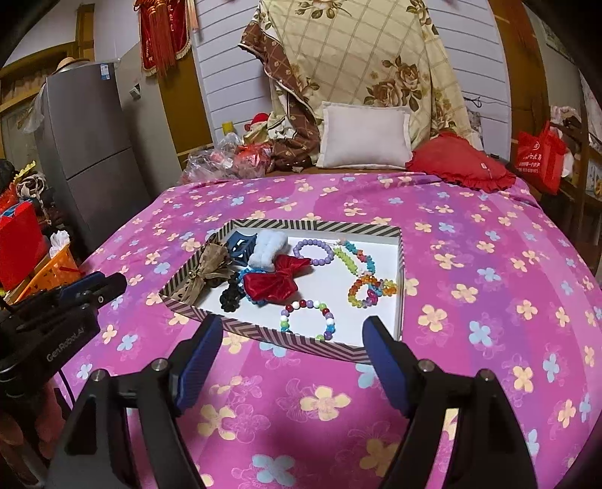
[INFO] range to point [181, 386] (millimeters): 68
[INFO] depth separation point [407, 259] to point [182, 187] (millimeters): 560
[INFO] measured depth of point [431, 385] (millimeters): 61
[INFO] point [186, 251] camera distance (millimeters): 463
